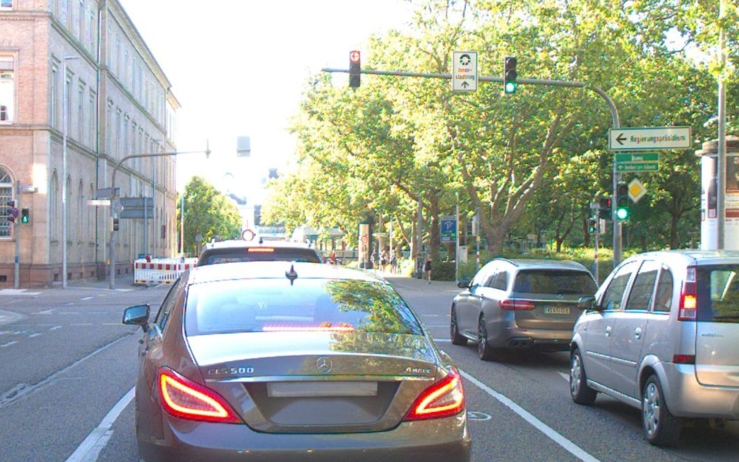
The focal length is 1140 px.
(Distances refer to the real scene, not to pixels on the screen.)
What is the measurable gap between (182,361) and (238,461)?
545 millimetres

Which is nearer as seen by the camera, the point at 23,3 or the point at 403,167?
the point at 23,3

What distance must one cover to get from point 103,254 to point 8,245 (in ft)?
41.0

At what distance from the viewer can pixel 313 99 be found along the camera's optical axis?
70.2 meters

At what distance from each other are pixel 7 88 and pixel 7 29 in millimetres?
6293

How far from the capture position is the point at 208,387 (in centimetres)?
560

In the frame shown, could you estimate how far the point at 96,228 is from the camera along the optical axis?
5522 centimetres

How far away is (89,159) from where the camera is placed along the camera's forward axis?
53.0 meters

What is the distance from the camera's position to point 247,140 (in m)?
47.8

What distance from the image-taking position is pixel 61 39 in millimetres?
46131

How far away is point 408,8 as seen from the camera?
47.4 metres

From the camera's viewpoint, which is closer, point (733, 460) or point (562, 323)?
point (733, 460)

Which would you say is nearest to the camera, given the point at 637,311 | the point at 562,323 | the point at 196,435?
the point at 196,435

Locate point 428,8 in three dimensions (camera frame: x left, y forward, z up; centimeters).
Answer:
(-260, 5071, 937)

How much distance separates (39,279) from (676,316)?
37.0 meters

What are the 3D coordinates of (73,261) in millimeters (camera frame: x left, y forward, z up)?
(12907, 48965, -1273)

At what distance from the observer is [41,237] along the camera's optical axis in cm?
4344

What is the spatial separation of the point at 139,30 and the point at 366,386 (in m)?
61.2

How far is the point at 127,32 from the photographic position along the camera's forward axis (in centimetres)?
6364

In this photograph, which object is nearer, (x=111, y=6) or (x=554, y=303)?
(x=554, y=303)

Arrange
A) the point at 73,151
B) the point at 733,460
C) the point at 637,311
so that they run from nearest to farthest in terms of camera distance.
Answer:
the point at 733,460 → the point at 637,311 → the point at 73,151

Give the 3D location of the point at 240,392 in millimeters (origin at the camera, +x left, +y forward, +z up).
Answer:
(640, 5598, -759)

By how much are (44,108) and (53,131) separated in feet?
3.08
